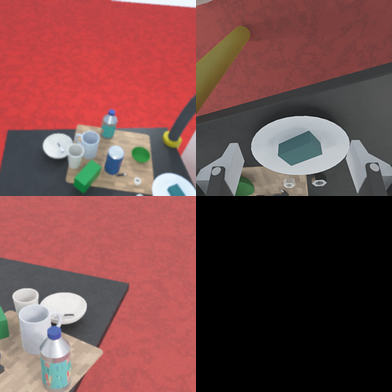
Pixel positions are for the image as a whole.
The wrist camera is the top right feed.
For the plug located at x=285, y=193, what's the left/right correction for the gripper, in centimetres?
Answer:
Close to 2.2 centimetres to the left.
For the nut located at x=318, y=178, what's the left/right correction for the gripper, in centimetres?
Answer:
Close to 6.2 centimetres to the right.
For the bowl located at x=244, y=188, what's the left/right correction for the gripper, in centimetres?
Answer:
Close to 12.9 centimetres to the left.
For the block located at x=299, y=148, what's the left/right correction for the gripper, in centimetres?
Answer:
Close to 1.2 centimetres to the right.
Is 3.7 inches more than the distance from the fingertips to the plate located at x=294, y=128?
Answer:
no
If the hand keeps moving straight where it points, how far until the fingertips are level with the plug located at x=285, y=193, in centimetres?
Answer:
It's 13.2 centimetres.
